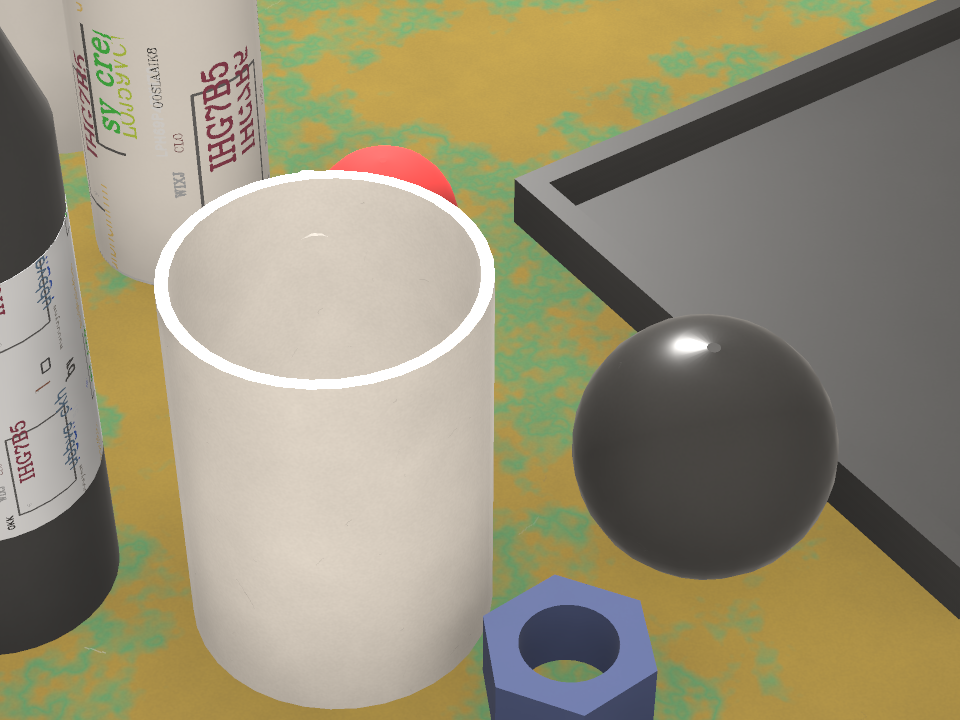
Q: How wide must the gripper open to fit around the ball located at <705, 446>? I need it in m. Digits only.
A: 0.065
Q: How wide must the gripper open to fit around the mug located at <333, 472>? I need it in m. Digits only.
A: 0.074
Q: Roughly how long would you say the mug located at <333, 472> is? I need it in m. Digits only.
A: 0.130
Q: Give me the depth of the nut. I need it in m. Digits only.
A: 0.555
Q: Checking: how far is the ball located at <705, 446> from my camera right now? I need it in m. Digits only.
A: 0.537
